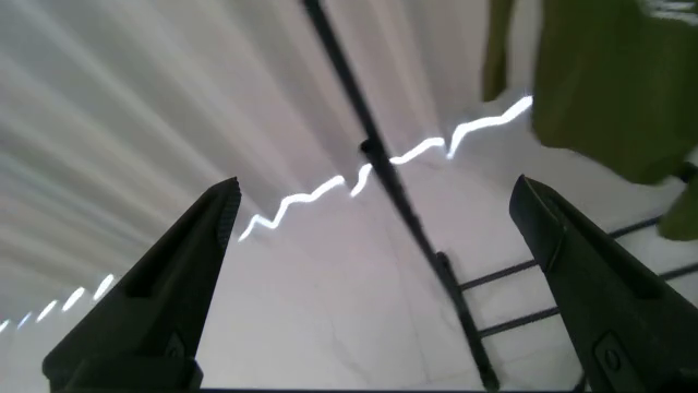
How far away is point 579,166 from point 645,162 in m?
0.583

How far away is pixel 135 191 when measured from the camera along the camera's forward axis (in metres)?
1.298

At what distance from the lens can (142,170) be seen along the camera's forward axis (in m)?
1.239

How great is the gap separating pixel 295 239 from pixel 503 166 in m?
0.829

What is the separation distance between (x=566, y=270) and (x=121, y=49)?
3.798 feet

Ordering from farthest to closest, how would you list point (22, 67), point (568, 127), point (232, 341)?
point (232, 341) > point (22, 67) > point (568, 127)

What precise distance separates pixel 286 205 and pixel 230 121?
0.455m

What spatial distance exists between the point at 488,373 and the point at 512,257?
0.344 metres

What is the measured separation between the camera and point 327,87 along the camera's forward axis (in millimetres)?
1183

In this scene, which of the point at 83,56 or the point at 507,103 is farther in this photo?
the point at 507,103

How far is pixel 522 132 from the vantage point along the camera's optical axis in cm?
128.4

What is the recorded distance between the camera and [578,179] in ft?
3.643

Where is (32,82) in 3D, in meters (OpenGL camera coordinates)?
(-0.859, 0.317, -0.959)

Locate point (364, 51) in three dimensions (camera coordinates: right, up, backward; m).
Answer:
(0.055, 0.451, -1.093)

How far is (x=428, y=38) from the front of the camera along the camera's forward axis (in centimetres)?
108.5

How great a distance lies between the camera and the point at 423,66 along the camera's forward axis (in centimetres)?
114.7

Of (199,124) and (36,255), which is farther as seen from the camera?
(36,255)

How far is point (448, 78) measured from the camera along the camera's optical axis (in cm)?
120.3

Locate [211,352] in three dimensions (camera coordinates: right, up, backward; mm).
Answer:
(-492, -556, -1279)

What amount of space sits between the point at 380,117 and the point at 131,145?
2.782ft

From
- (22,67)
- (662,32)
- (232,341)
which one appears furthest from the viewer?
(232,341)

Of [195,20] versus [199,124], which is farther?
[199,124]

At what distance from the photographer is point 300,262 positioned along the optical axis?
1.359 metres
